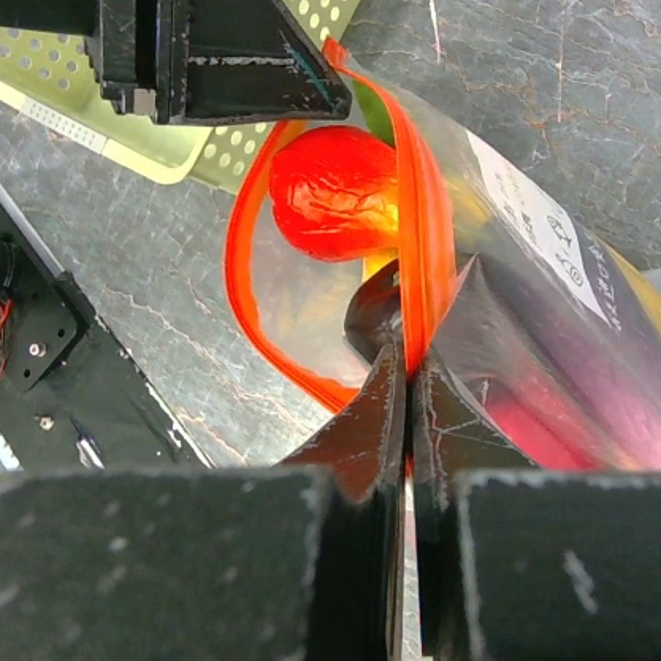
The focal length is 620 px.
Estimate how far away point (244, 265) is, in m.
0.236
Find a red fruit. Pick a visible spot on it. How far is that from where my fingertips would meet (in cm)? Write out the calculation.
Where the fingertips would meet: at (410, 352), depth ≈ 14.9 cm
Red fruit: at (335, 173), depth ≈ 23.8 cm
Ahead = object depth - fingertip depth = 23.8 - 14.9 = 8.9 cm
Right of the fingertips ≈ -3.0 cm
Down from the fingertips ≈ -5.9 cm
Total distance = √(ahead² + right² + down²) = √(8.9² + (-3.0)² + (-5.9)²) = 11.1 cm
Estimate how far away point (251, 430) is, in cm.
39.3
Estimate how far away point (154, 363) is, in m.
0.423
